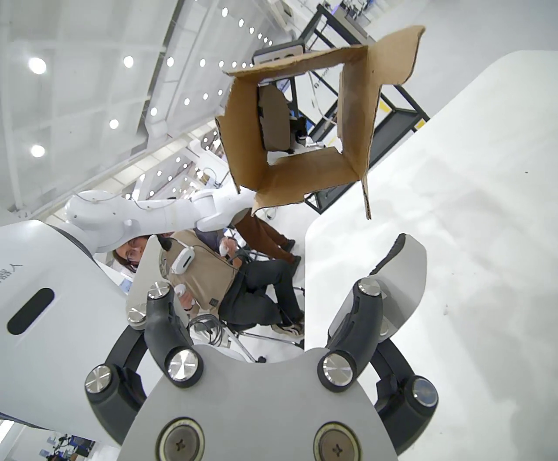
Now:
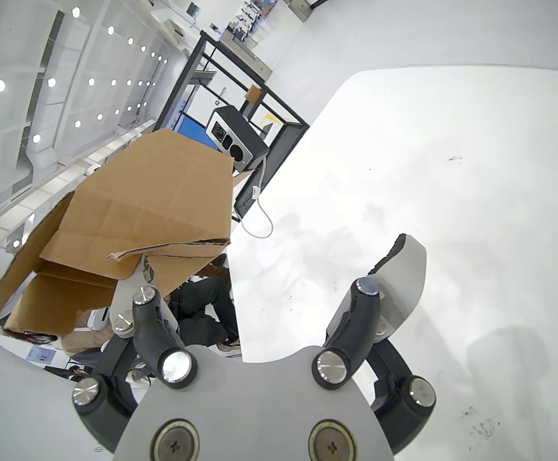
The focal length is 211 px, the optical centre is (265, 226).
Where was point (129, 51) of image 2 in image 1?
[238, 33]
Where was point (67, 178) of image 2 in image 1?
[173, 149]
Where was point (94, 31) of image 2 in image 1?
[210, 13]
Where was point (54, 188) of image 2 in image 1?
[162, 156]
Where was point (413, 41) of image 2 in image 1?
out of view
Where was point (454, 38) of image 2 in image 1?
out of view
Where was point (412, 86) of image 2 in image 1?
out of view
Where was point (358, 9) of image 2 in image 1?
out of view
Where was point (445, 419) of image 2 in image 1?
out of view
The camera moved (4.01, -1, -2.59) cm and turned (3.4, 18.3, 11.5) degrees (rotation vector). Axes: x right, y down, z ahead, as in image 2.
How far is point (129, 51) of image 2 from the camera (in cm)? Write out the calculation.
In image 1: (238, 33)
Lens distortion: too large to triangulate
Depth ~ 456.4 cm
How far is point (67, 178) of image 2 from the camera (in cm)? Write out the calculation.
In image 1: (173, 149)
Lens distortion: small
Without the rotation = (173, 149) rotated by (-3.4, -18.3, -11.5) degrees = (62, 178)
Shift in x = 62 - 67 = -5 px, too small to triangulate
Depth ~ 435.1 cm
